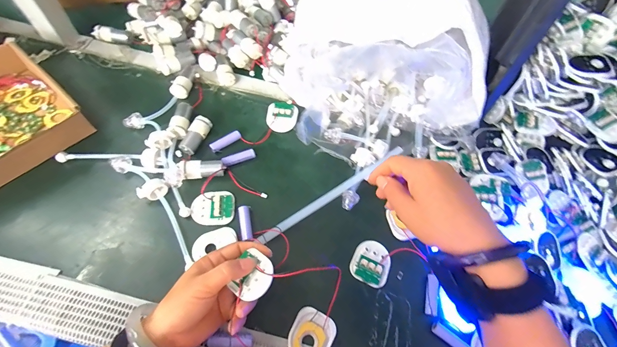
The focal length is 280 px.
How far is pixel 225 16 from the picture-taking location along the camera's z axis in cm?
52.7

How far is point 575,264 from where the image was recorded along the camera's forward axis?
411mm

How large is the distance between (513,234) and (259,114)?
1.378 ft

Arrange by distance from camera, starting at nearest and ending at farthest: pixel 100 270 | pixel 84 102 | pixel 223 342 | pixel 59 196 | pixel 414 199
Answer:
1. pixel 414 199
2. pixel 223 342
3. pixel 100 270
4. pixel 59 196
5. pixel 84 102

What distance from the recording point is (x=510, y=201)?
41.5 cm

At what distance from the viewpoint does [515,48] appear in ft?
1.346

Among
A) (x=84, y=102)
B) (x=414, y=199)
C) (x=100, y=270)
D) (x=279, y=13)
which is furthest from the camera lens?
(x=279, y=13)

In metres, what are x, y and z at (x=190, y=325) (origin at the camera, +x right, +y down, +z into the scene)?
(-0.117, 0.151, 0.281)

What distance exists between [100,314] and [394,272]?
36.7cm

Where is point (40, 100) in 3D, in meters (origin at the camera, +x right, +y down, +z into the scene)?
(-0.432, -0.118, 0.457)

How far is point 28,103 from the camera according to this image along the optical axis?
452 mm

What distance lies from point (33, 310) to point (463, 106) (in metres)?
0.643

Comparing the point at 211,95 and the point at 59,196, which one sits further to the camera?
the point at 211,95

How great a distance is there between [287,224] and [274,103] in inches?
8.71

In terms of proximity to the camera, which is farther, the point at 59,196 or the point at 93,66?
the point at 93,66

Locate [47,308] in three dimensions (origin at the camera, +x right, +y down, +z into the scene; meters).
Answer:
(-0.297, 0.153, 0.323)

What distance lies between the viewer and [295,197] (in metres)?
0.436

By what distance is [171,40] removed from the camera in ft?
1.723

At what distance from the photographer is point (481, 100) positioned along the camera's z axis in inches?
17.87

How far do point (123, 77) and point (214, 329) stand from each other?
45.9 cm

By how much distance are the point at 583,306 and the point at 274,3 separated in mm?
689

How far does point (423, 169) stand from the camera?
0.256m

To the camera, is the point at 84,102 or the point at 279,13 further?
the point at 279,13
